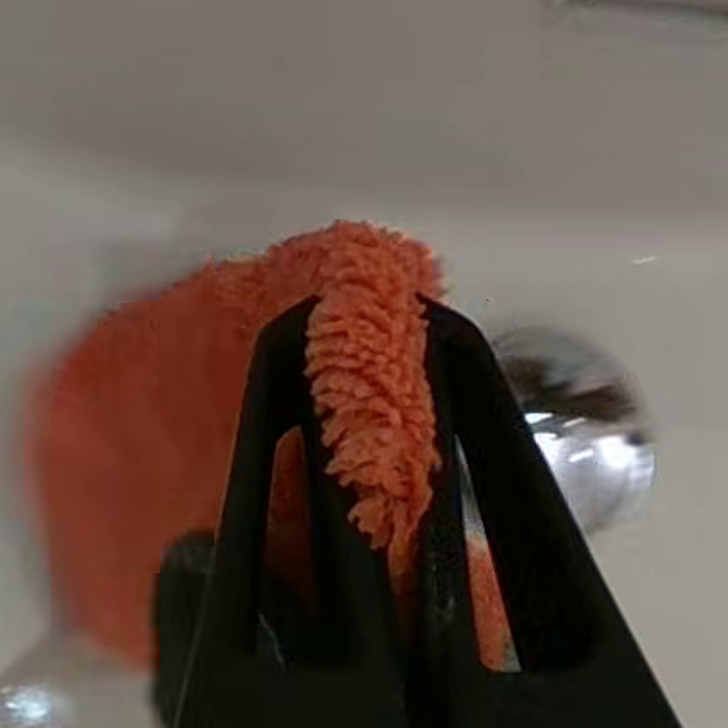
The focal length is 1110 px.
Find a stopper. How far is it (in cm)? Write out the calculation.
Position in the image: (585, 429)
Opposite edges: (541, 327), (632, 506)
Apparent size = √((632 - 541)² + (506 - 327)²) = 201 px
Real size ≈ 6.5 cm
Distance = focal length × real size / apparent size = 1110 × 6.5 / 201 = 35.9 cm
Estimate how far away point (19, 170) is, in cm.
31.9
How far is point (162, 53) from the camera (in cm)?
29.7
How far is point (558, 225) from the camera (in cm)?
37.8
